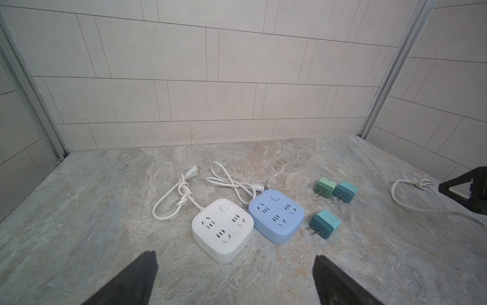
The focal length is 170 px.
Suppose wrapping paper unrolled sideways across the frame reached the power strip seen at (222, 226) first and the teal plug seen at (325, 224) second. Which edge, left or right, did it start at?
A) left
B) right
A)

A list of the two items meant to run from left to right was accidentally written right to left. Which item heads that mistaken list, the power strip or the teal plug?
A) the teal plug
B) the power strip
A)

